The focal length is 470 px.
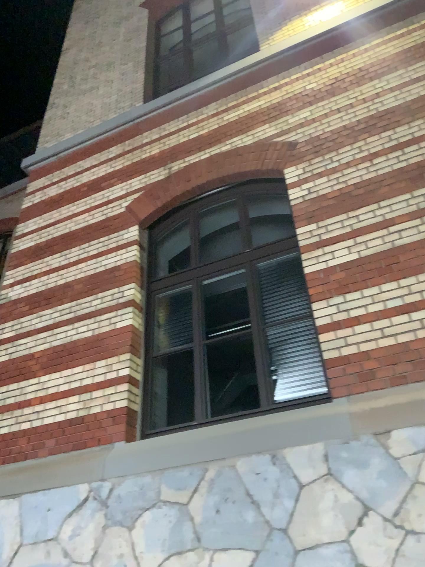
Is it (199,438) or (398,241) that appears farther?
(398,241)

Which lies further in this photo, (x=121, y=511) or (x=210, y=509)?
(x=121, y=511)

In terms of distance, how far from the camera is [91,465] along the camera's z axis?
12.1ft

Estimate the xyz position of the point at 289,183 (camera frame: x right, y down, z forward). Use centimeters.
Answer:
(76, -91, 455)

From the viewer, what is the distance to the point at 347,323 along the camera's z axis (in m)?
3.51

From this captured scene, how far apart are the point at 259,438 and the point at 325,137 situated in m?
2.98

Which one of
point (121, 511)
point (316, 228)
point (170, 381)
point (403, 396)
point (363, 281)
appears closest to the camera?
point (403, 396)

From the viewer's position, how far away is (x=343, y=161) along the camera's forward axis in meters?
4.36

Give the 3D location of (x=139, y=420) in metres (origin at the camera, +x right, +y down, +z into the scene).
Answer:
(-0.70, 1.39, 4.58)

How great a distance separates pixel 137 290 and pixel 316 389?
2.03 m

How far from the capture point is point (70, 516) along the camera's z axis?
3.50 m

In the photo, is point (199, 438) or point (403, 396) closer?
point (403, 396)

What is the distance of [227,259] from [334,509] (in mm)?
2526

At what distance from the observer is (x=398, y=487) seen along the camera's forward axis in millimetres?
2723

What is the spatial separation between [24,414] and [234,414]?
6.57ft

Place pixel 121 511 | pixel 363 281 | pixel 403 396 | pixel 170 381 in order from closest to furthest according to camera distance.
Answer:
pixel 403 396, pixel 121 511, pixel 363 281, pixel 170 381

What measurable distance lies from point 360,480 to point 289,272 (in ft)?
6.49

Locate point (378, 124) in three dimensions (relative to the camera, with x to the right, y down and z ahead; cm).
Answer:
(157, -145, 444)

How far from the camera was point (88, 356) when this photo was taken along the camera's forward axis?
4426 mm

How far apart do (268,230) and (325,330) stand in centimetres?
144

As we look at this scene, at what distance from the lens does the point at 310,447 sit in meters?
3.04

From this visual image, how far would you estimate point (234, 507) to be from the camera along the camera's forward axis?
305cm

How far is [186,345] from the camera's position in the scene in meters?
4.41
